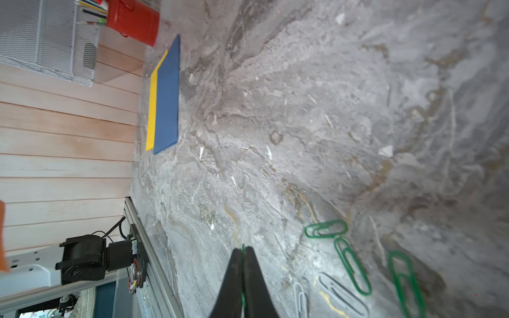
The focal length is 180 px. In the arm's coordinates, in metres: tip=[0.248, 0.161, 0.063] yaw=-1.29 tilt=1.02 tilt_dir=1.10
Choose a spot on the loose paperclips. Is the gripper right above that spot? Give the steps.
Loose paperclips: pixel (352, 266)
Going straight down, the gripper lands at: (300, 240)
Error right in the image ≈ 0.033 m
Error up in the image ≈ -0.007 m
Image right, in the arm's axes = (cos(yaw), sin(yaw)) = (cos(-1.29), sin(-1.29)) = (0.277, -0.961)
Image up, in the arm's axes = (-sin(yaw), cos(yaw)) = (0.961, 0.277)
Move = error right × image right + error up × image up = 0.033 × (0.277, -0.961) + (-0.007) × (0.961, 0.277) = (0.002, -0.034) m
Goal = tip + move = (0.248, 0.161) + (0.002, -0.034) = (0.250, 0.127) m
Length of the move = √(0.002² + (-0.034)²) = 0.034 m
Lined up (within 0.02 m)? 0.034 ≥ 0.02, so no
